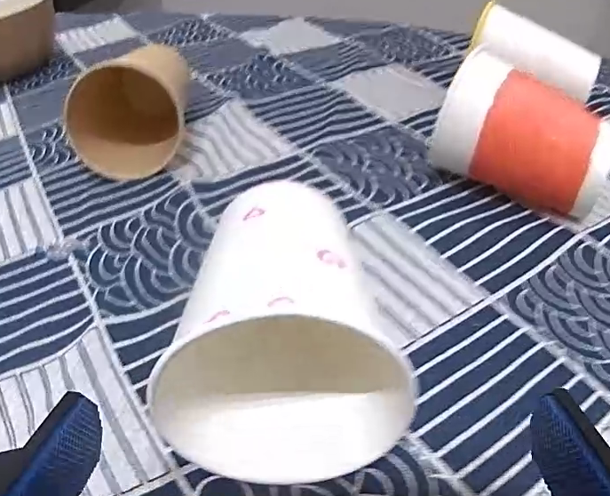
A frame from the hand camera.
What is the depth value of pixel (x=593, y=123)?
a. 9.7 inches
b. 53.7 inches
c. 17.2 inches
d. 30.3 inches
a.
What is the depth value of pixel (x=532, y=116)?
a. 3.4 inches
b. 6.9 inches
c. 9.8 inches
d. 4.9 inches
c.
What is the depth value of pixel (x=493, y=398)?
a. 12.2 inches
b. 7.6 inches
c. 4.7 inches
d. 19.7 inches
b.
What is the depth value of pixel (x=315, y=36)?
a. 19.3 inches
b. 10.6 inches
a.
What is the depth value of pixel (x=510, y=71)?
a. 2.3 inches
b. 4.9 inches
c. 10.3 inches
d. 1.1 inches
c.
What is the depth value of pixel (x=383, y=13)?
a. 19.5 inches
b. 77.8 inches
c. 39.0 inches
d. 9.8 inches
c.
